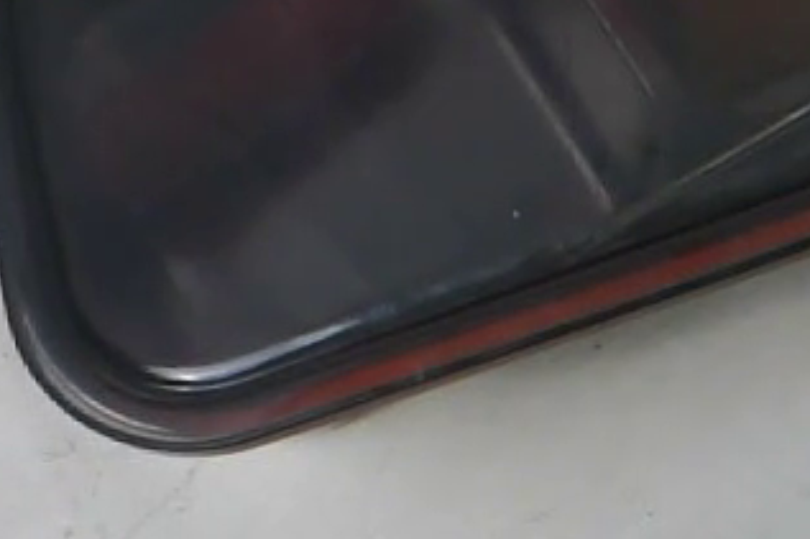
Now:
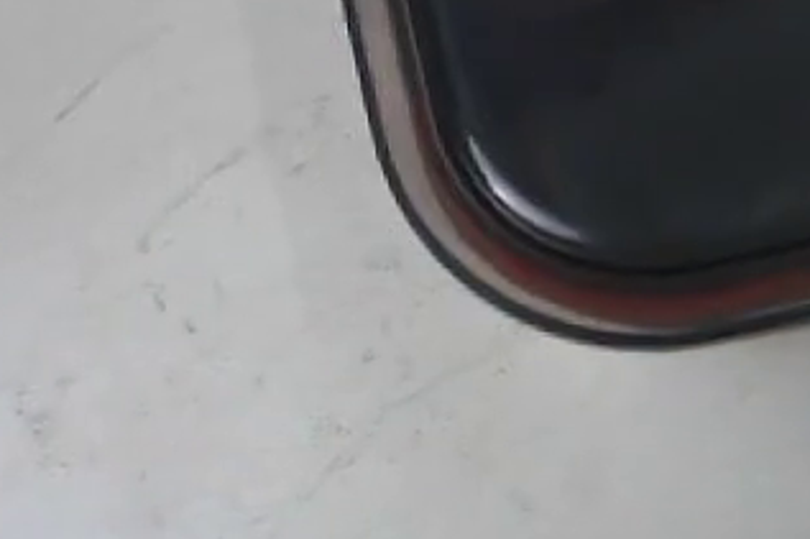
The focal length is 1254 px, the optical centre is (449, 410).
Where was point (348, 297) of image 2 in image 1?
[38, 487]
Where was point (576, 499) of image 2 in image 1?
out of view
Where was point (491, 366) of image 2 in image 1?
[171, 507]
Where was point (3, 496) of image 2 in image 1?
out of view
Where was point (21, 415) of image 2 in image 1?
out of view
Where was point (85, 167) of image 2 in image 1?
out of view
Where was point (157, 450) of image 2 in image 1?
out of view
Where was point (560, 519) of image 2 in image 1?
out of view
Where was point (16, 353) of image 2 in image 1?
out of view
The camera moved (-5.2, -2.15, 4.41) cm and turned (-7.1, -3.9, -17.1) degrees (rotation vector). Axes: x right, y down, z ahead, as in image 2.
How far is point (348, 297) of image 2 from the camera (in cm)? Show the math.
Same point in image 1: (38, 487)
Lens distortion: small
Corrected for the turn = (38, 487) rotated by (7.1, 3.9, 17.1) degrees = (146, 224)
Parallax in x = 146 - 348 = -202 px
Pixels from centre = 146 - 449 = -303 px
Depth = (focal length * move right - pixels from centre * move ahead) / parallax = (1254 * (-5.2) - (-303) * 4.41) / (-202) = (-6520.8 - (-1336.23)) / (-202) = -5184.57 / (-202) = 25.7 cm
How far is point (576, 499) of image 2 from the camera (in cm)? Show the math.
Same point in image 1: out of view, so can't triangulate
Depth: about 24.7 cm
